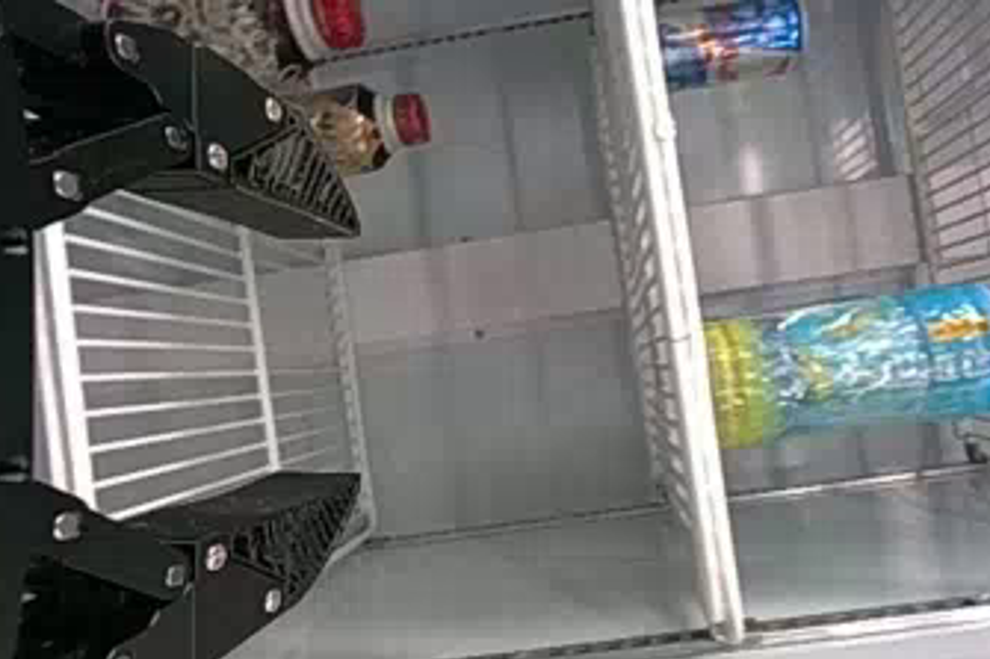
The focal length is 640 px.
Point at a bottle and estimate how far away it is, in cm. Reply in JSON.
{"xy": [920, 356], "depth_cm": 29.8}
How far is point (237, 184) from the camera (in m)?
0.128
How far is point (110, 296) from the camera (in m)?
0.590
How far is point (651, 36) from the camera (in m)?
0.274
